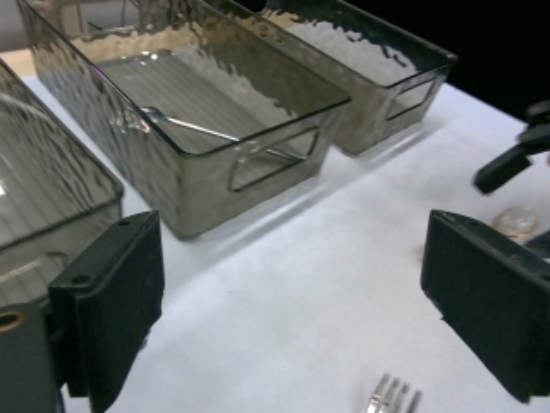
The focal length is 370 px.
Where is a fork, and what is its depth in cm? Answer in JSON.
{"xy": [394, 396], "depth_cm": 21.0}
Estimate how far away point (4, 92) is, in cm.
25.6
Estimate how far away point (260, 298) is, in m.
0.238
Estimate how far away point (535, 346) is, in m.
0.067
